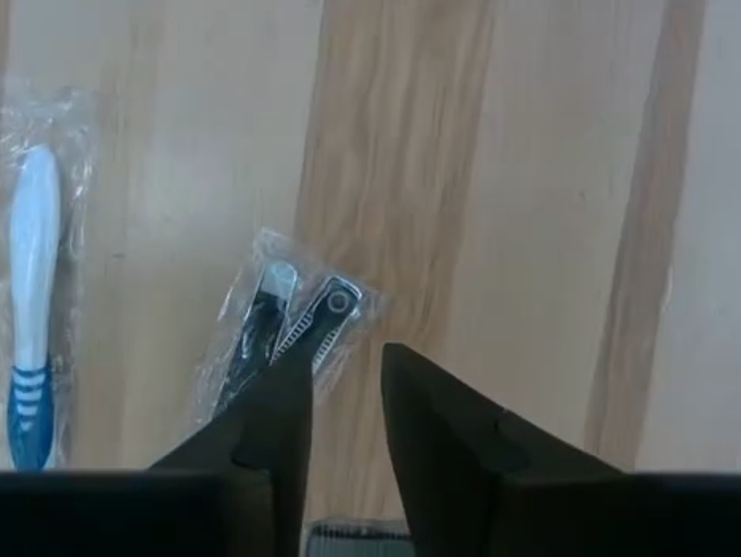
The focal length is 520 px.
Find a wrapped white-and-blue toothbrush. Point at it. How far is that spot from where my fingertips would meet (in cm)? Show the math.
Where the fingertips would meet: pixel (354, 365), depth: about 11.0 cm
Wrapped white-and-blue toothbrush: pixel (34, 295), depth: about 14.2 cm
Ahead = object depth - fingertip depth = 14.2 - 11.0 = 3.2 cm
Right of the fingertips: about -8.6 cm
Down from the fingertips: about -1.4 cm
Total distance = sqrt(ahead^2 + right^2 + down^2) = sqrt(3.2^2 + (-8.6)^2 + (-1.4)^2) = 9.3 cm
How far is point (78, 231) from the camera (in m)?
0.15
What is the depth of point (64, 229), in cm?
14.7
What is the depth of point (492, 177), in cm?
14.1
